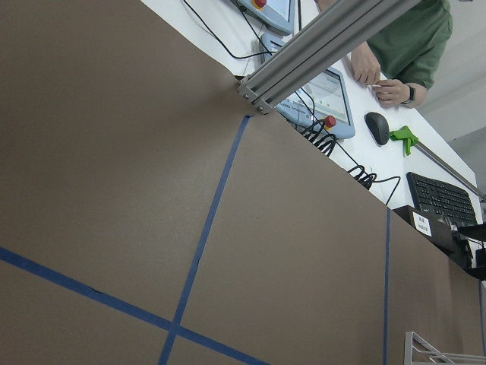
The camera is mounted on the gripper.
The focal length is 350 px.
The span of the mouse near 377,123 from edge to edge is 6.0 cm.
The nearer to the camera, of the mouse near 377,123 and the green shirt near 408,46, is the mouse.
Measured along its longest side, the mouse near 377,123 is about 10.2 cm.
